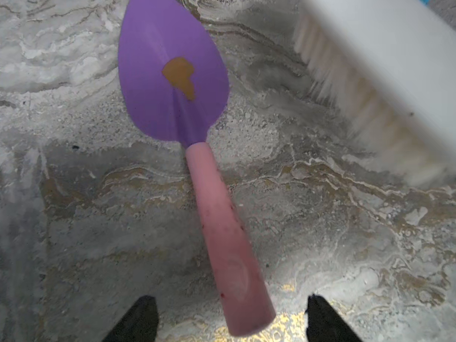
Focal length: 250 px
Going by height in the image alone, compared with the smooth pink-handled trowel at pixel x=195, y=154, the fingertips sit lower.
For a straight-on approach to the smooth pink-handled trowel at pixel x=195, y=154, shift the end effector 24 millimeters to the left and 27 millimeters up.
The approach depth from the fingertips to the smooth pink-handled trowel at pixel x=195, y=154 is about 81 millimeters.
